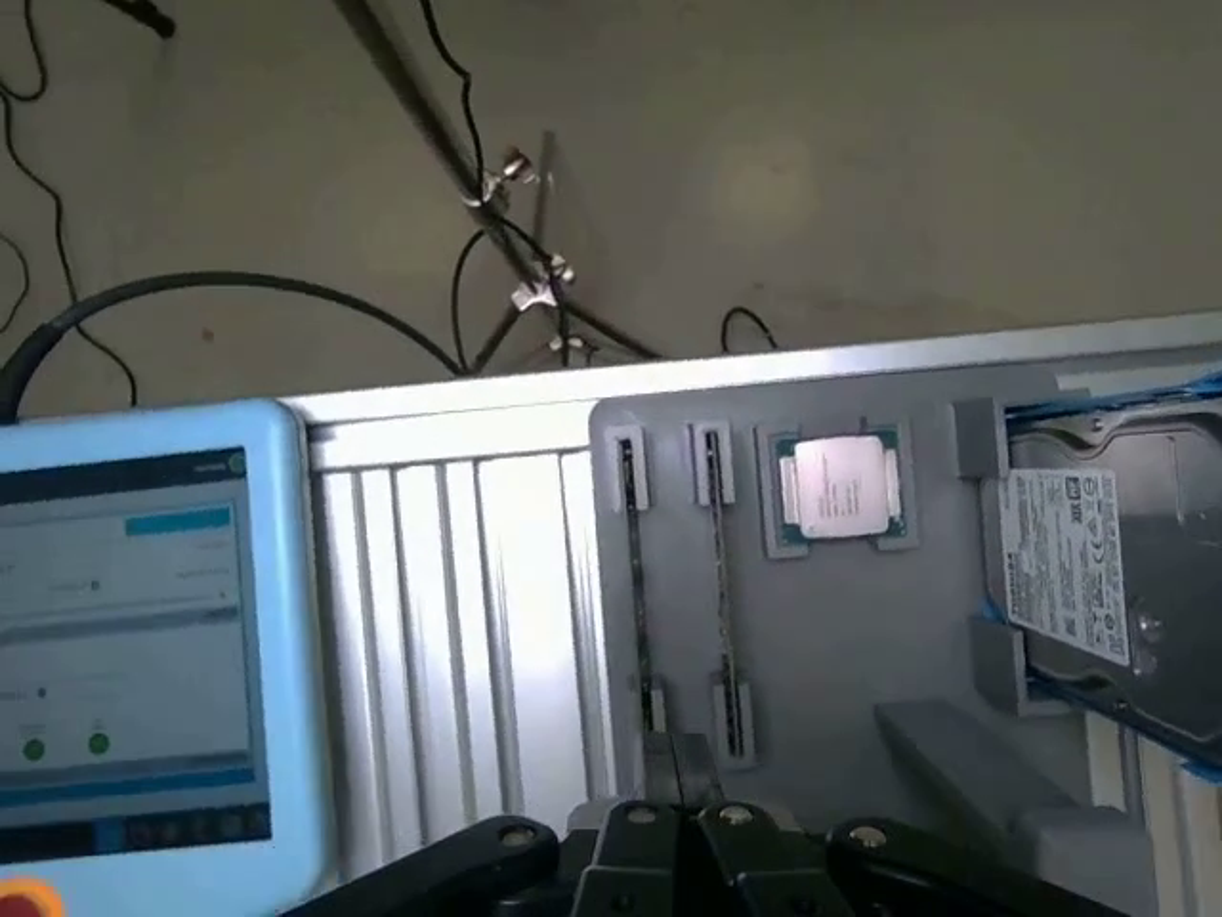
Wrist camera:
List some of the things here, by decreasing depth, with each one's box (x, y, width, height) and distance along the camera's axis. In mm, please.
1. metal tripod stand: [334, 0, 327, 374], 350 mm
2. gray plastic fixture tray: [592, 367, 496, 462], 330 mm
3. light blue tablet: [0, 401, 332, 516], 314 mm

